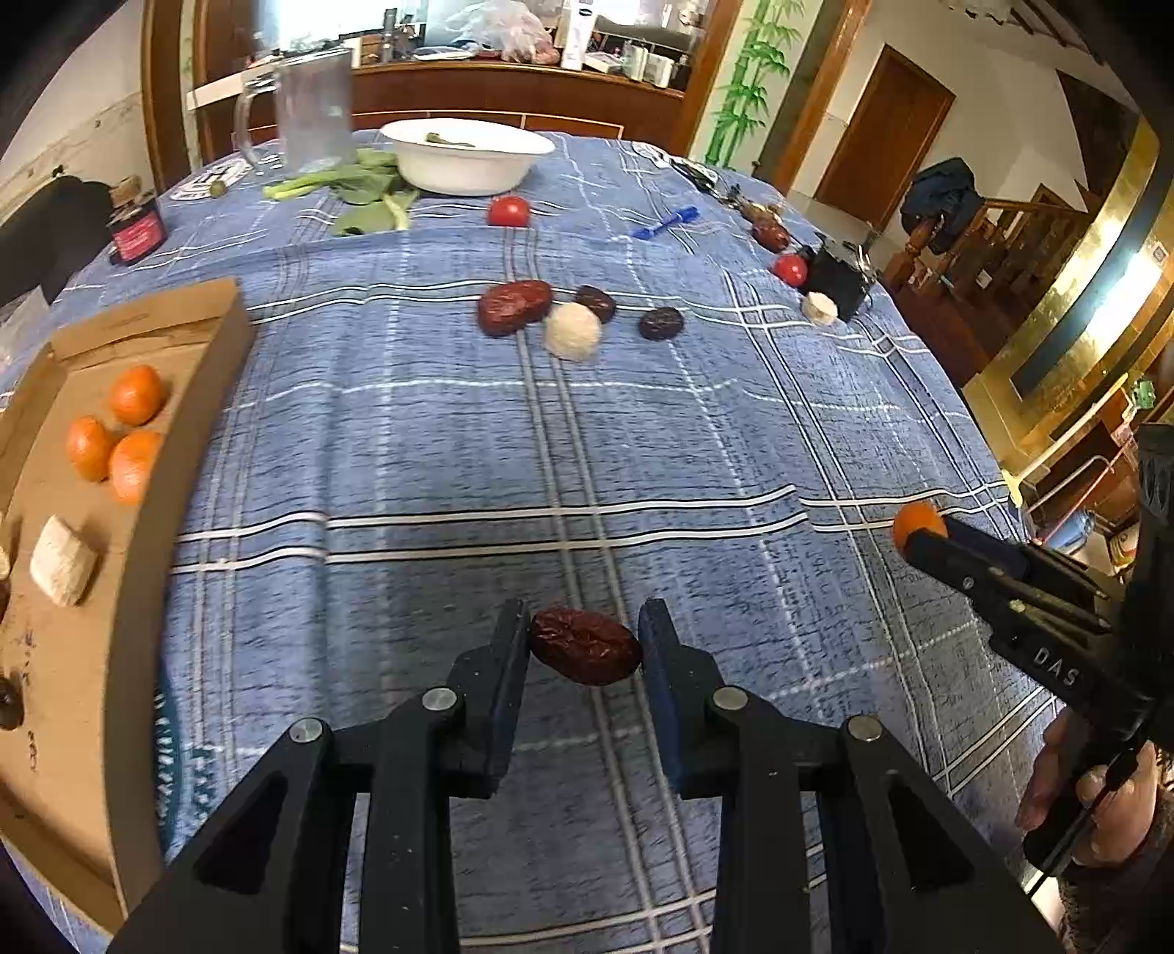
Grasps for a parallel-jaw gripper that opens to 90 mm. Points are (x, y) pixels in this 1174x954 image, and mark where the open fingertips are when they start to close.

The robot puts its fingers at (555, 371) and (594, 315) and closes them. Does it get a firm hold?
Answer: Yes

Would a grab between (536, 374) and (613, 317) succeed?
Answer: Yes

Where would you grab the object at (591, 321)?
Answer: [[539, 351], [603, 328]]

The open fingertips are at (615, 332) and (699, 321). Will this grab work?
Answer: Yes

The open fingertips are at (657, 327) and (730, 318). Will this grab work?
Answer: No

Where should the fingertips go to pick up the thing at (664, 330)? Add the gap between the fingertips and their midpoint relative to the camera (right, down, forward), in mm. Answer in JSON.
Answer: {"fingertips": [[645, 308], [677, 346]], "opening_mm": 37, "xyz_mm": [44, -98, 249]}

